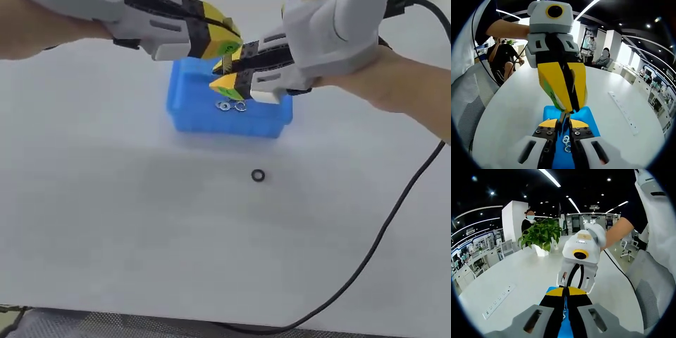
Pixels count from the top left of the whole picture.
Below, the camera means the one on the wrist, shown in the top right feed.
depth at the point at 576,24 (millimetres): 3036
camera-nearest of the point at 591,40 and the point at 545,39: point at 545,39
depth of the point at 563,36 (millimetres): 109
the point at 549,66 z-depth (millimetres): 69
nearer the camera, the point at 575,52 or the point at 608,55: point at 575,52
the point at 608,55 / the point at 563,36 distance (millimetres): 2218
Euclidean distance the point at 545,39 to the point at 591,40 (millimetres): 2047
